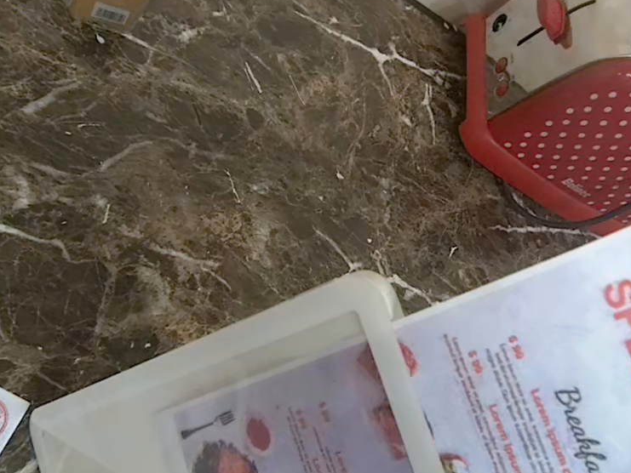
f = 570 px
Measured from the camera, point (21, 215) is 33 centimetres away.
The actual distance between point (115, 424) and point (55, 66) is close to 22 centimetres.
Depth-wise, point (584, 219) exceeds point (116, 270) by 29 centimetres.
From the lens, point (115, 424) is about 26 centimetres away.
Measured from the camera, the closer of point (229, 291) and point (495, 164) is point (229, 291).
A straight line from point (116, 270) to point (584, 219) would be 51 centimetres long.
